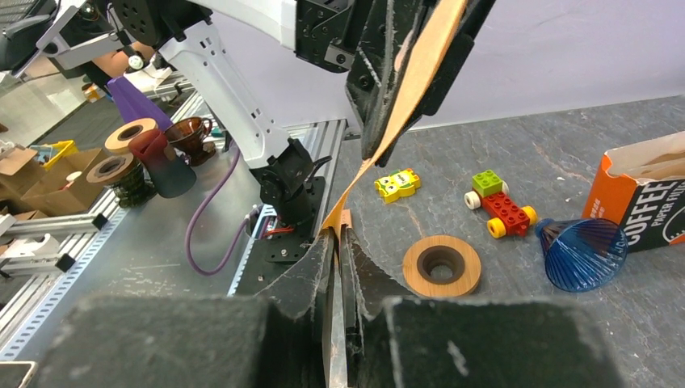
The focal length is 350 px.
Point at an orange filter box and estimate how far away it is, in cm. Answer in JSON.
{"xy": [636, 197], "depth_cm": 35.9}
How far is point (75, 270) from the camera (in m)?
0.666
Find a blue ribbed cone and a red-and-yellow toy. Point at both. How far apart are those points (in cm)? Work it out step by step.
Blue ribbed cone: at (583, 242), depth ~ 41.8 cm
Red-and-yellow toy: at (514, 218), depth ~ 47.3 cm
Difference in the image plane ~ 6.2 cm
Depth difference = 47.3 - 41.8 = 5.5 cm
Straight-line distance = sqrt(difference in the image plane**2 + depth difference**2) = sqrt(6.2**2 + 5.5**2) = 8.3 cm
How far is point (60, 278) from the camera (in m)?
0.661
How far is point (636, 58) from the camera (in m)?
0.651
